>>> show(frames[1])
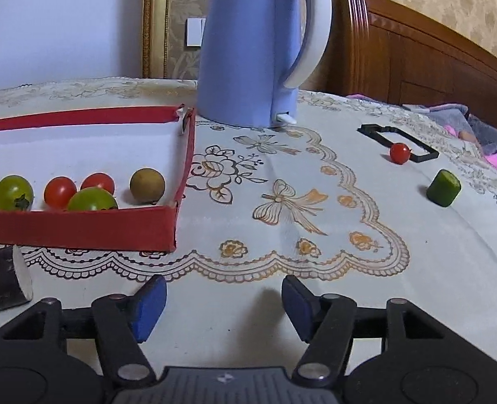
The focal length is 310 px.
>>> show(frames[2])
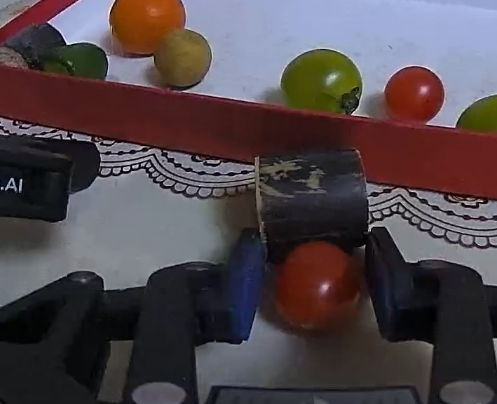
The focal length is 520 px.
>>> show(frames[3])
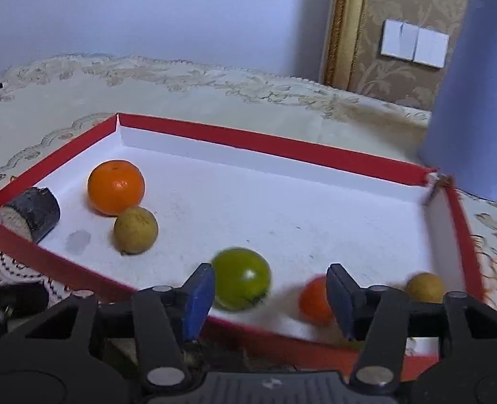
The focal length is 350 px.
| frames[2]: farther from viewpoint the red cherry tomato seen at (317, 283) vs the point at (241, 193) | The point at (241, 193). |
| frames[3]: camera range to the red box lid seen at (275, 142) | 307 mm. |
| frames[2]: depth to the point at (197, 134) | 209 mm. |
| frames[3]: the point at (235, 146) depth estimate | 316 mm. |
